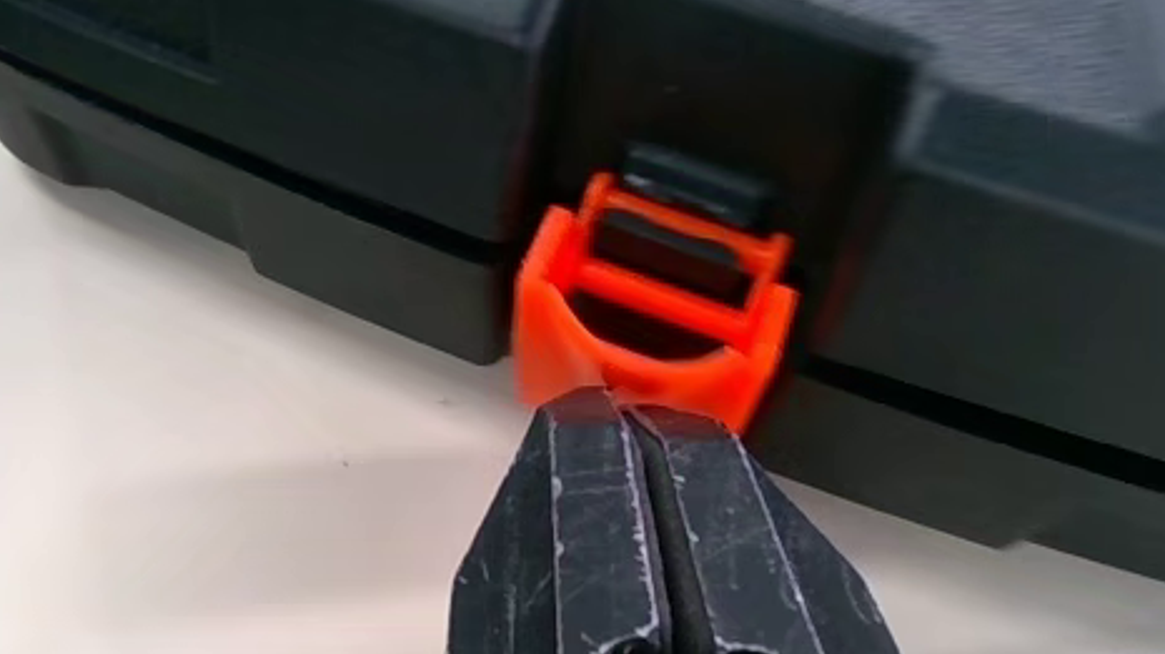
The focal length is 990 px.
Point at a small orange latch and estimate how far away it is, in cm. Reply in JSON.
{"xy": [559, 354], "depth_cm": 9.9}
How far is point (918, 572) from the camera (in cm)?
12.4
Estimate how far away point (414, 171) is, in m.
0.11
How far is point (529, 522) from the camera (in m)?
0.07
